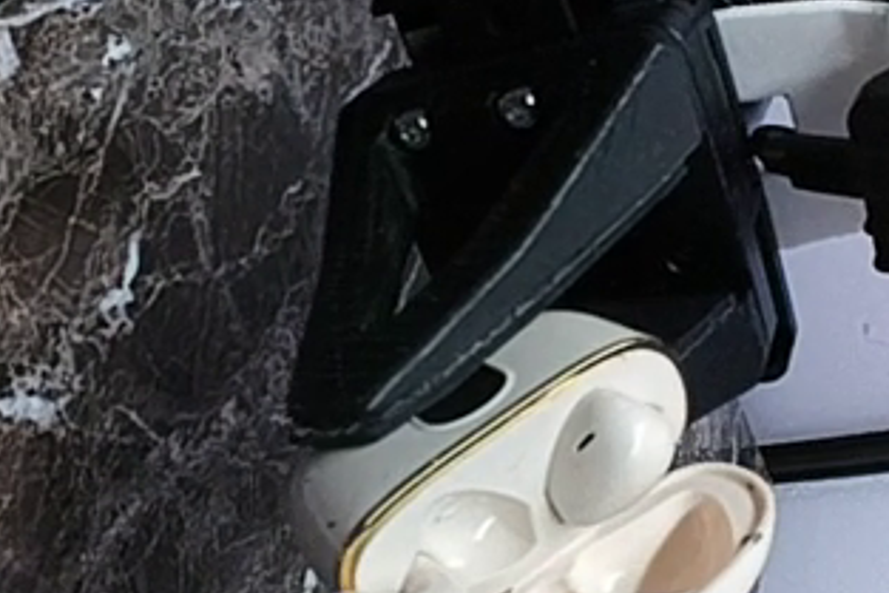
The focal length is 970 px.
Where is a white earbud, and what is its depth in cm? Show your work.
Position in the image: (617, 441)
Opposite edges: (556, 443), (654, 482)
Size in pixels = sqrt((654 - 556)^2 + (482 - 443)^2) = 105 px
True size ≈ 1.3 cm
Depth = focal length * true size / size in pixels = 970 * 1.3 / 105 = 12.0 cm
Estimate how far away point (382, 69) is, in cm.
40.0
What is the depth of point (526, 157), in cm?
15.8
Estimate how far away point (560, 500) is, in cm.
11.4
